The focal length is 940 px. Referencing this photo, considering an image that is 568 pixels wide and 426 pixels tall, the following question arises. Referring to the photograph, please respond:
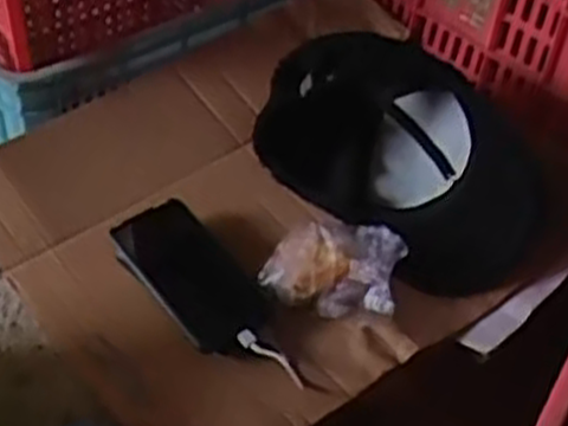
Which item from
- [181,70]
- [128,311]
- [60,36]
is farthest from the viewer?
[60,36]

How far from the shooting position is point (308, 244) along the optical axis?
859 mm

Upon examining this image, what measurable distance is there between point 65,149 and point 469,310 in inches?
17.72

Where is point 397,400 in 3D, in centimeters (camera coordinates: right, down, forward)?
(10.3, 17.3, 87.3)

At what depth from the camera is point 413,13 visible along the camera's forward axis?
1.070 m

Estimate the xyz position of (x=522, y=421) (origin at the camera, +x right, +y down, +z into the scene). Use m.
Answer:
(0.213, 0.188, 0.862)

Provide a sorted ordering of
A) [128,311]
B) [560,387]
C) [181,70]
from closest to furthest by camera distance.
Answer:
[560,387]
[128,311]
[181,70]

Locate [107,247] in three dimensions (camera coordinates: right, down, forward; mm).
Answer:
(-165, 32, 861)

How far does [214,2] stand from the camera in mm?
1341

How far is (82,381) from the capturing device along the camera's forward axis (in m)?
0.781

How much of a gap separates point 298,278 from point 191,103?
26.4 centimetres

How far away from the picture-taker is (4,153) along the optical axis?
3.188 ft

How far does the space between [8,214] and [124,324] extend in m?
0.180

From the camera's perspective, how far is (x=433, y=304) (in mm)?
887

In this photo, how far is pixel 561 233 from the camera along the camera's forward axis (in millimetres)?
931

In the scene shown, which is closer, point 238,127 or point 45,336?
point 45,336

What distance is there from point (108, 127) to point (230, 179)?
15.6 centimetres

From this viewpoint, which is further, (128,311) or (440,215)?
(440,215)

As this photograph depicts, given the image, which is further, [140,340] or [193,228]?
[193,228]

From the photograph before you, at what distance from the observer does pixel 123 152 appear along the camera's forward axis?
1004 mm

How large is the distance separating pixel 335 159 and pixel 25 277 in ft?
1.090

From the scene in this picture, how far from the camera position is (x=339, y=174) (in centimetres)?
97.7

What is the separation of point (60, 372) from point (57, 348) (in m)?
0.026
